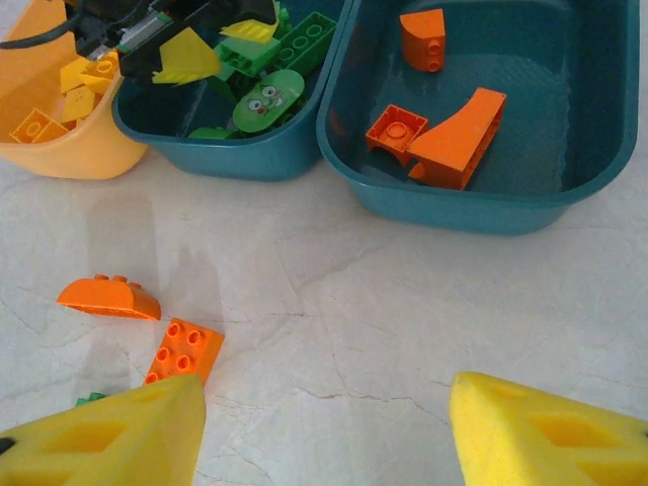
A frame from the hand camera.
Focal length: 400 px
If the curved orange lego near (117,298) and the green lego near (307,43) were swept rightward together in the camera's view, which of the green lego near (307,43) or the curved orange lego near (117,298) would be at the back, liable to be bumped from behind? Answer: the curved orange lego
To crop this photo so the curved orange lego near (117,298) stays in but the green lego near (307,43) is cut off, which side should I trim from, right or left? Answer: right
